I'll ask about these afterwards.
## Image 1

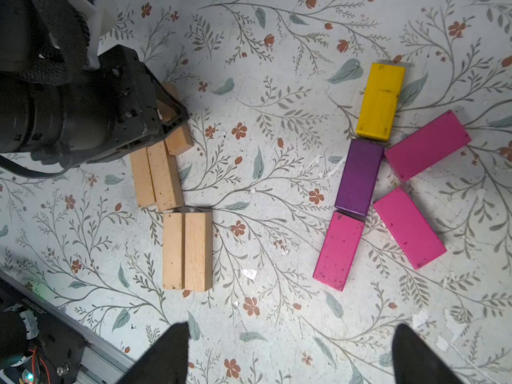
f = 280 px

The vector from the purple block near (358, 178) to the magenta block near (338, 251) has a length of 63mm.
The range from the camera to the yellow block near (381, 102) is 225mm.
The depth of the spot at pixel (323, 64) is 262mm.
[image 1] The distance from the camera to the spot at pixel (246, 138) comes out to 295mm.
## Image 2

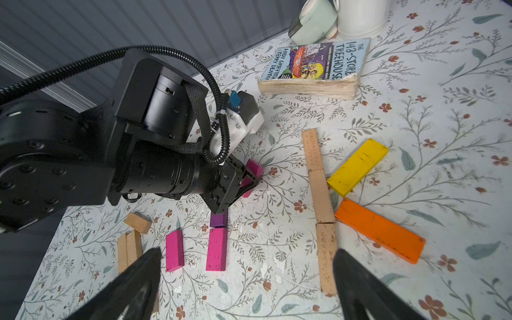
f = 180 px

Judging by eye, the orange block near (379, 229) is 221mm from the camera.
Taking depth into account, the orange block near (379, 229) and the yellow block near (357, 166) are 82mm apart.
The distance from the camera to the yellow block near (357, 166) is 263mm.
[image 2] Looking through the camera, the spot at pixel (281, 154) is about 341mm away.
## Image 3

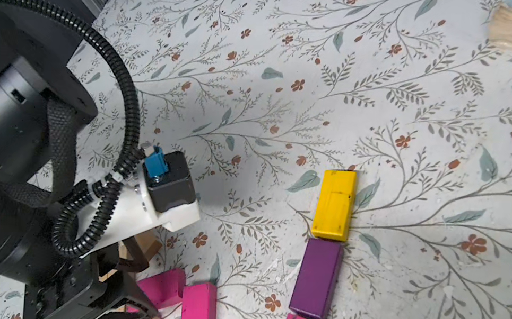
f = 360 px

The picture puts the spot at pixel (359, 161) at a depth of 343mm.
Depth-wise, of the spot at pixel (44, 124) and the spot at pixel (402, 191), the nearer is the spot at pixel (44, 124).
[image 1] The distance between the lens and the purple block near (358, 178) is 232mm.
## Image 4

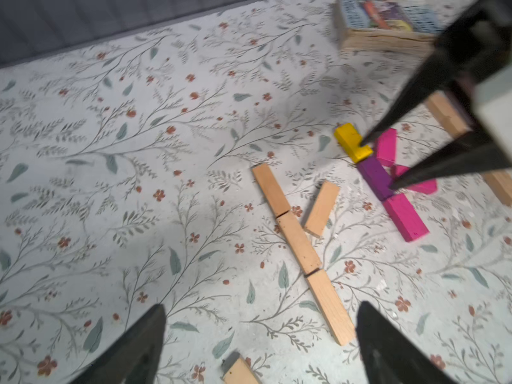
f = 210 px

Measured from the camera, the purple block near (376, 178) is 311mm away.
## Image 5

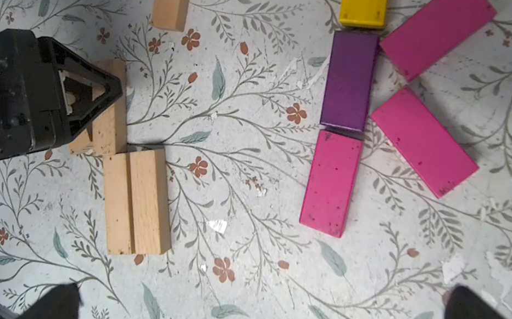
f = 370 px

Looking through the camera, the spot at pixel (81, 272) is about 353mm away.
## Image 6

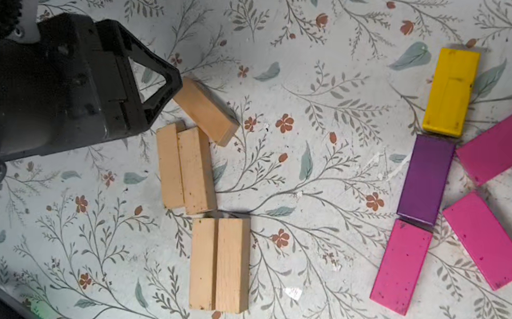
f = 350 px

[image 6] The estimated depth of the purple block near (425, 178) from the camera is 237mm.
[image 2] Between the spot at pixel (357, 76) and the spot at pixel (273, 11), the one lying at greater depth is the spot at pixel (273, 11).
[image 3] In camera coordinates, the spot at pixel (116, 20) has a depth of 726mm.
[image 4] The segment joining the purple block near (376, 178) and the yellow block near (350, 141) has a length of 65mm.
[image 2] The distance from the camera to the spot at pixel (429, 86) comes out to 283mm.
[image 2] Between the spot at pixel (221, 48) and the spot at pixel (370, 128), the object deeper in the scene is the spot at pixel (221, 48).
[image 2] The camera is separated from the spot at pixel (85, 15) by 500mm.
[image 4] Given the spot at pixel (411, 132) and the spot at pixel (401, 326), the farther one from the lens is the spot at pixel (411, 132).
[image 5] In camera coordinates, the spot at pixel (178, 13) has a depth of 282mm.
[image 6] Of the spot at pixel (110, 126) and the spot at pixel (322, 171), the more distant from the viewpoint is the spot at pixel (322, 171).
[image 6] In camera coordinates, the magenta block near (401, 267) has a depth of 238mm.
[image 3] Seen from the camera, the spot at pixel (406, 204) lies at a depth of 301mm.
